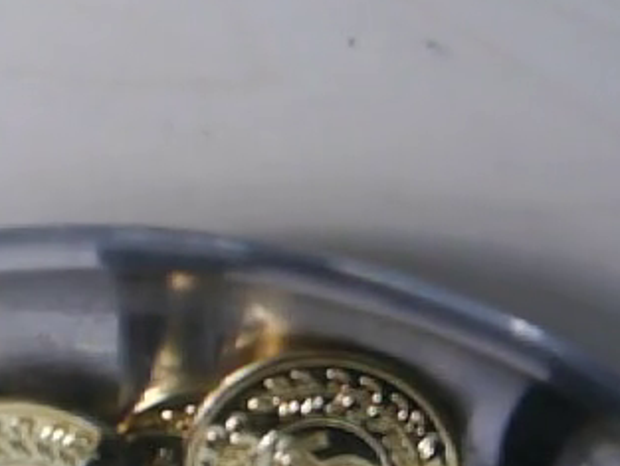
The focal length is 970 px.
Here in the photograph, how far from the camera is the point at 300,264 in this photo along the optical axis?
0.370 feet

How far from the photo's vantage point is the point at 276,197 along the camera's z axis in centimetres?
11.5

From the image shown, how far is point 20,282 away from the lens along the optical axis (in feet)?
0.38

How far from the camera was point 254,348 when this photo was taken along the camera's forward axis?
0.12 meters

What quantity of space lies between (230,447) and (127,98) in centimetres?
4.4

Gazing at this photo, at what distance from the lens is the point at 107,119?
0.373 feet

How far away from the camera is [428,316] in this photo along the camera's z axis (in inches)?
4.42

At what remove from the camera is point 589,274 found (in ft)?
0.37

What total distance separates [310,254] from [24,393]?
0.04m

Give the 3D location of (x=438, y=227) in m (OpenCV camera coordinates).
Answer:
(0.015, -0.001, 0.113)

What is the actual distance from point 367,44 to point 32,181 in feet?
0.14

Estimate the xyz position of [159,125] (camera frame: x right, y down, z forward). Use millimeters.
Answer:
(-17, -12, 114)

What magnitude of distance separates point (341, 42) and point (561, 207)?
0.03 meters

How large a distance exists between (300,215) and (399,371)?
22 mm

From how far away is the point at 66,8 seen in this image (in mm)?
109

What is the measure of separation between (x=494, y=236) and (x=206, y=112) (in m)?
0.04

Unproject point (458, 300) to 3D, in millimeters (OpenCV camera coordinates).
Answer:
(17, 8, 113)

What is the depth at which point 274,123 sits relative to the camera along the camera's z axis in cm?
11.2
